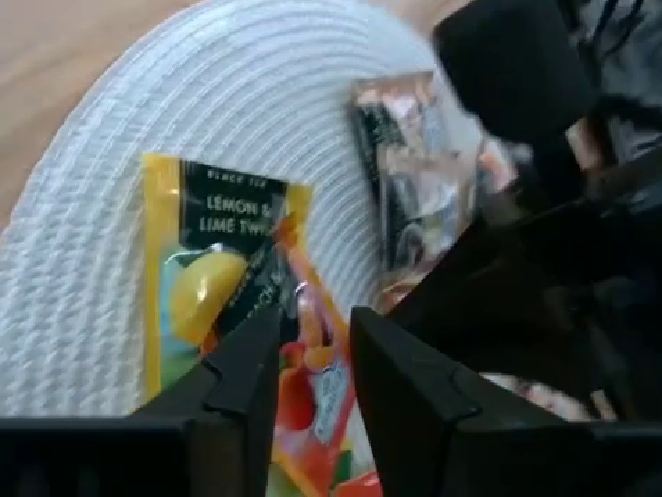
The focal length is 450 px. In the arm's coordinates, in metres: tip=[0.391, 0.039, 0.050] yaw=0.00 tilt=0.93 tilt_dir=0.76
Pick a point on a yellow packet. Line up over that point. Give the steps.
Yellow packet: pixel (199, 261)
Going straight down, the gripper lands at: (221, 335)
Offset right in the picture ≈ -0.011 m
Offset up in the picture ≈ 0.022 m
Picture right, in the arm's axes = (cos(yaw), sin(yaw)) = (cos(0.00), sin(0.00)) = (1.000, 0.000)
Picture up, in the arm's axes = (-sin(yaw), cos(yaw)) = (0.000, 1.000)
Move = offset right × picture right + offset up × picture up = -0.011 × (1.000, 0.000) + 0.022 × (0.000, 1.000) = (-0.011, 0.022) m
Goal = tip + move = (0.391, 0.039) + (-0.011, 0.022) = (0.380, 0.061) m
Distance to move = √((-0.011)² + 0.022²) = 0.025 m
Lined up to begin with (within 0.02 m)? 0.025 ≥ 0.02, so no
